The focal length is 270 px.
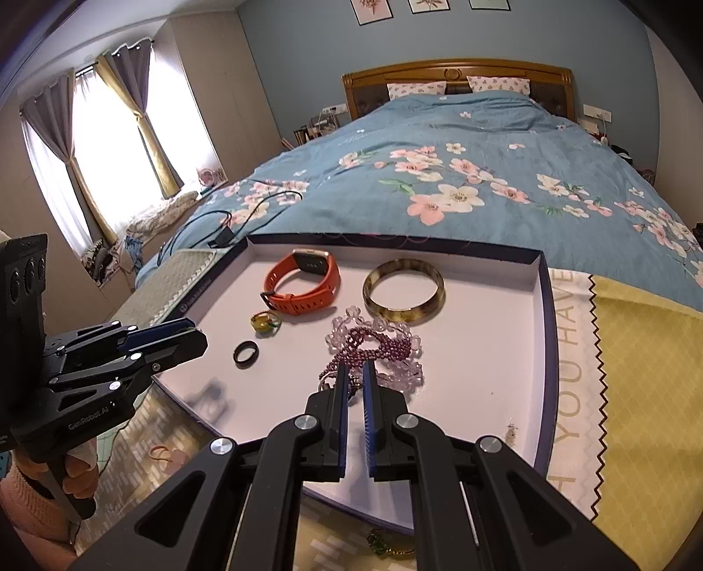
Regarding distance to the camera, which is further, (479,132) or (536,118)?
(536,118)

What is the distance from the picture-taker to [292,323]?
8.36 inches

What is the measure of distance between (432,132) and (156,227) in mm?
1976

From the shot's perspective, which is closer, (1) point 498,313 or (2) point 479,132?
(1) point 498,313

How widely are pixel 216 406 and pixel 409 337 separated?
14.6 centimetres

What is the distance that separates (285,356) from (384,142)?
2.513ft

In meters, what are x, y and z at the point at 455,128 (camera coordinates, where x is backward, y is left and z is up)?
(-0.855, -0.409, 0.700)

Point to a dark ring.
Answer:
[246, 352]

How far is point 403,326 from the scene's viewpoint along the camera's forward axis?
0.573ft

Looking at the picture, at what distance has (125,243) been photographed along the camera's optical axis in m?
1.459

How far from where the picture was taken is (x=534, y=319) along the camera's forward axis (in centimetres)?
15.8

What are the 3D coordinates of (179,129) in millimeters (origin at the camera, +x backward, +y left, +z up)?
(-1696, 1593, 1603)

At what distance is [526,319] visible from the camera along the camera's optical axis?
0.526 ft

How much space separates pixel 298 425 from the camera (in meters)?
0.076

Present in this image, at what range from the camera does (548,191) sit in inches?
18.49

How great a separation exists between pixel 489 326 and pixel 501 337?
0.038 feet

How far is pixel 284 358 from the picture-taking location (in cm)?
19.0

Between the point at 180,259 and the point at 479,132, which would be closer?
the point at 180,259
